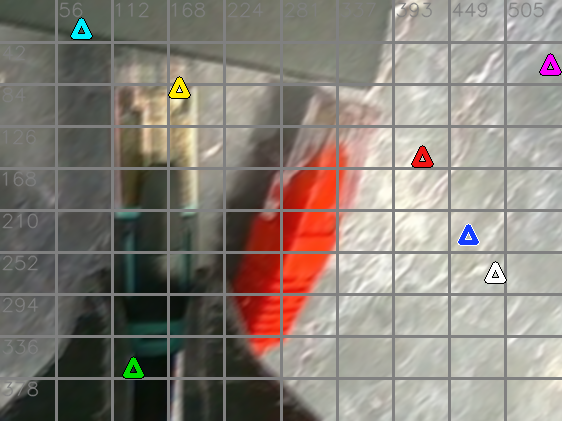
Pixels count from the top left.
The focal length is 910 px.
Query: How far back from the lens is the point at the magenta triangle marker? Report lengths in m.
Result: 0.167 m
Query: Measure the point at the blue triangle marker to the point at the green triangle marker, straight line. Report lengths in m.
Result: 0.087 m
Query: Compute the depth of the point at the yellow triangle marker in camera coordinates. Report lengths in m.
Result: 0.125 m
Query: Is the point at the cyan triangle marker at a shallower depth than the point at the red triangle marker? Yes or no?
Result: Yes
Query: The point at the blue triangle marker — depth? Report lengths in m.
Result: 0.171 m
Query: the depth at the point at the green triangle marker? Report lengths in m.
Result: 0.101 m
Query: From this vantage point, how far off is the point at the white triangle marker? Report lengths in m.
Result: 0.175 m
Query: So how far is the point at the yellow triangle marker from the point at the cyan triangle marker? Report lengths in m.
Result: 0.018 m
